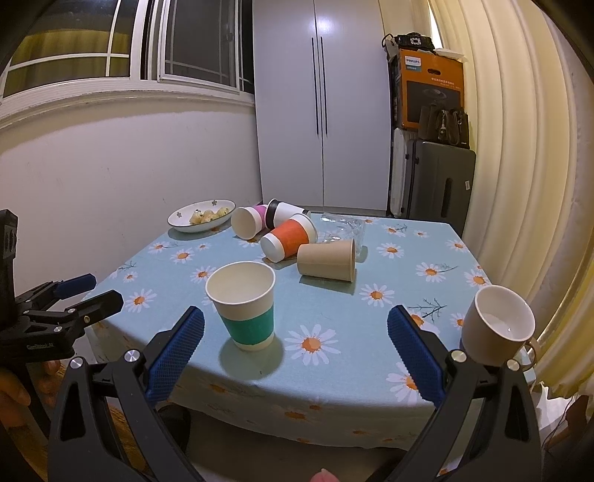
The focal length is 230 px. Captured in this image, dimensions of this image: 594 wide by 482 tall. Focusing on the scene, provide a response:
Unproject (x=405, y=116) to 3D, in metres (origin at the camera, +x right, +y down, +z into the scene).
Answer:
(0.661, -0.767, 1.070)

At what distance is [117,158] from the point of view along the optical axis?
579 millimetres

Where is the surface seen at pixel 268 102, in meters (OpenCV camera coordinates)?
(-0.193, -1.074, 1.452)

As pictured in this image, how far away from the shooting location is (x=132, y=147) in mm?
631

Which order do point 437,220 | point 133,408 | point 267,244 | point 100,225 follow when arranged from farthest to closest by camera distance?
1. point 437,220
2. point 100,225
3. point 267,244
4. point 133,408

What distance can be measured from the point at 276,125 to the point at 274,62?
1.726 ft

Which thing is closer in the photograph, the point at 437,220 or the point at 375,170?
the point at 437,220

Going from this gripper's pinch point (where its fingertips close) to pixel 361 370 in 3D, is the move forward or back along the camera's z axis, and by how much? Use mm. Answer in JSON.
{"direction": "forward", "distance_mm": 87}

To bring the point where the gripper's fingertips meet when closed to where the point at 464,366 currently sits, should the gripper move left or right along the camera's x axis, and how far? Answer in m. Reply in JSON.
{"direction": "right", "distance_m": 0.059}

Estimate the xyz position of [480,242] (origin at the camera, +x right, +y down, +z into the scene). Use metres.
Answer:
(0.977, -0.019, 0.896)

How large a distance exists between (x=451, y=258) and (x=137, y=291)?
2.062 ft

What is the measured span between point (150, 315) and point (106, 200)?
1.816 ft

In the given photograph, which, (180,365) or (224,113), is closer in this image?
(180,365)

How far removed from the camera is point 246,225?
1.634 feet

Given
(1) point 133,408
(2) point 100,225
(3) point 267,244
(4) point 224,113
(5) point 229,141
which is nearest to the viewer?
(1) point 133,408

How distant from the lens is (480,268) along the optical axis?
34.7cm

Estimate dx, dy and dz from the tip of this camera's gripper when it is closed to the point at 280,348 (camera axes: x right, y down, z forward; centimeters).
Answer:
(-1.8, 8.6, 12.5)

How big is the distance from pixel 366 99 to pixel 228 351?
1653 mm

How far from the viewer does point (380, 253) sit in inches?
17.00

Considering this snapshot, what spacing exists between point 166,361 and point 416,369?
0.100m

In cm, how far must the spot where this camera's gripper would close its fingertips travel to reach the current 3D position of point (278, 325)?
17.4

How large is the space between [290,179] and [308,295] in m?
1.498

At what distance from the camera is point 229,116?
1.250 m

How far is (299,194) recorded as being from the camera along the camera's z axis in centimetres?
175.7

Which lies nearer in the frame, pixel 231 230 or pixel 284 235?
pixel 284 235

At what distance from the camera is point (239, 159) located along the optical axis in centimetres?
145.6

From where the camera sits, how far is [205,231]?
1.856ft
